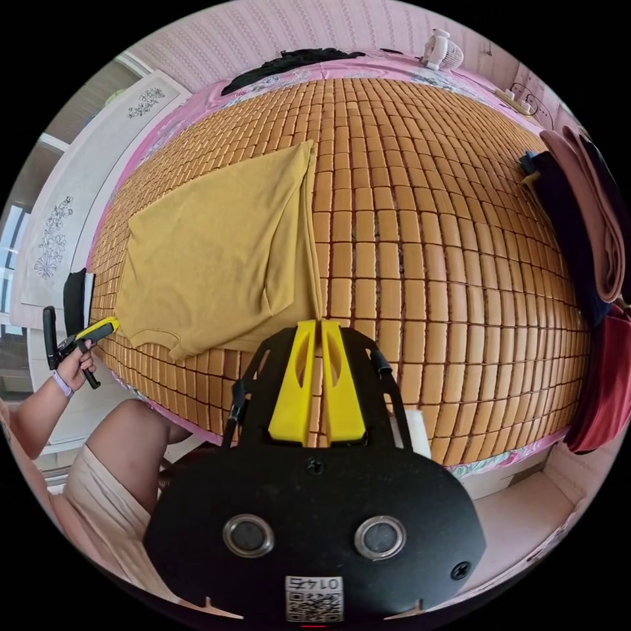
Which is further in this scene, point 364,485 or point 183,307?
point 183,307

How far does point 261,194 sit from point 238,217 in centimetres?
4.9

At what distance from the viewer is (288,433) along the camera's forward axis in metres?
0.06

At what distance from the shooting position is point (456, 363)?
16.1cm

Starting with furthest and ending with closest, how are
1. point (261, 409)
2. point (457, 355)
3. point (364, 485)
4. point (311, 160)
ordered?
1. point (311, 160)
2. point (457, 355)
3. point (261, 409)
4. point (364, 485)

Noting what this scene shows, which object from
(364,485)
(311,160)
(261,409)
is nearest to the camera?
(364,485)

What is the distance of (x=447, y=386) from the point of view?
0.16 meters

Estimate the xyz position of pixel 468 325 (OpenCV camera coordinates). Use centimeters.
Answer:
(16.8, 0.4, 16.0)

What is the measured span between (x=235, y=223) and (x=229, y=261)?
0.06 meters

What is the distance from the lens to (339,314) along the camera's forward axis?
193 mm

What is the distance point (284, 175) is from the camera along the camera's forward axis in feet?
0.71

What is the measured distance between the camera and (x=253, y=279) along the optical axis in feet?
0.71

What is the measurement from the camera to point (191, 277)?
239 mm

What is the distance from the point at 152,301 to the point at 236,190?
0.803ft

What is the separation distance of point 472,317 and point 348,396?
18.6 centimetres

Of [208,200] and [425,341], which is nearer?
[425,341]

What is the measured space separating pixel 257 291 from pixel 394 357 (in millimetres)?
171

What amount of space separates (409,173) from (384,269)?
0.15 m

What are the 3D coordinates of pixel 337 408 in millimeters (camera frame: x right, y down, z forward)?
(9, 33, 66)

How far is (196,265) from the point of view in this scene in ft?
0.79

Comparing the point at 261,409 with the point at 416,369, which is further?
the point at 416,369

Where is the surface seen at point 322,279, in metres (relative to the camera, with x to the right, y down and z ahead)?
(0.008, -0.048, 0.201)

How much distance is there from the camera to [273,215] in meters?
0.22
